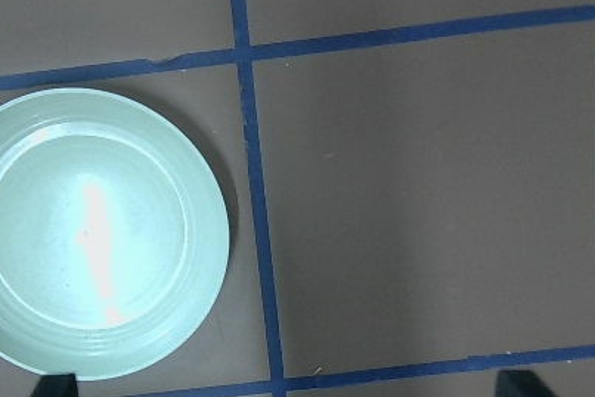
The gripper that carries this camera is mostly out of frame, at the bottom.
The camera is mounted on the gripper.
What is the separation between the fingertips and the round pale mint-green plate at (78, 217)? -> About 13.2 inches.
